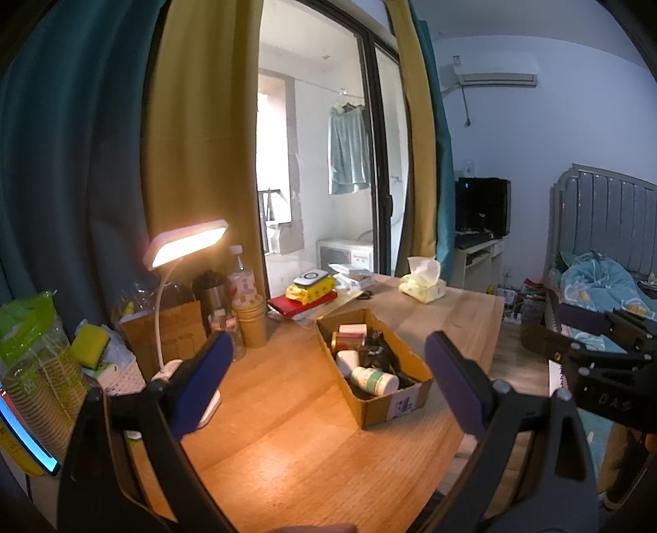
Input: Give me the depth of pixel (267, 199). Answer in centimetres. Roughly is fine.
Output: about 243 centimetres
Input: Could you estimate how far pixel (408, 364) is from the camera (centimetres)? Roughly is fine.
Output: about 39 centimetres
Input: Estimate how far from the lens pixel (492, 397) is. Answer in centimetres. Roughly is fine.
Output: about 6 centimetres
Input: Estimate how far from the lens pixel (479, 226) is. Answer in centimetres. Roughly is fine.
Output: about 170 centimetres
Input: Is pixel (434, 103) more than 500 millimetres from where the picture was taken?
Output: yes
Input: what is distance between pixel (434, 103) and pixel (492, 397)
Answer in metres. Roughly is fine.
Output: about 1.53 metres
